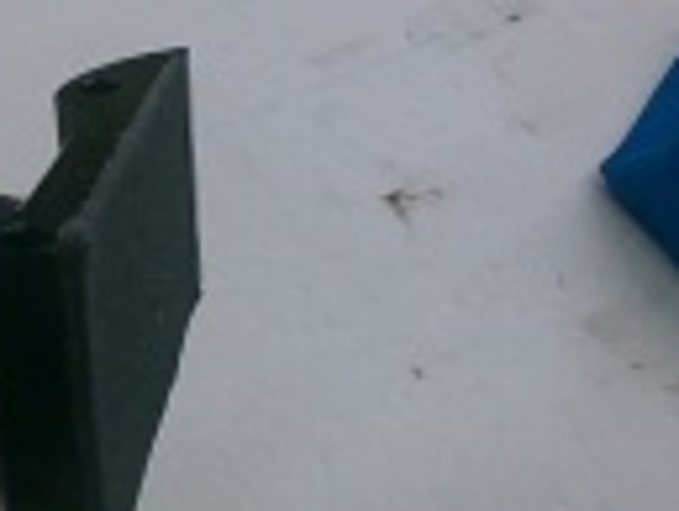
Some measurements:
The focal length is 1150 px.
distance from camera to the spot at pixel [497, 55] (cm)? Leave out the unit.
28.2
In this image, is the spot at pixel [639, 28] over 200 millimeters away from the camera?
yep
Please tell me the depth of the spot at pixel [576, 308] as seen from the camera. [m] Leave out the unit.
0.231
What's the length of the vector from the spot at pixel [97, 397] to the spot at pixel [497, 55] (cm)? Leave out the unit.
21.8
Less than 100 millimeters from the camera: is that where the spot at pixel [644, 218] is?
nope
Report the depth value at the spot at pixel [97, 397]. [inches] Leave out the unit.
3.2
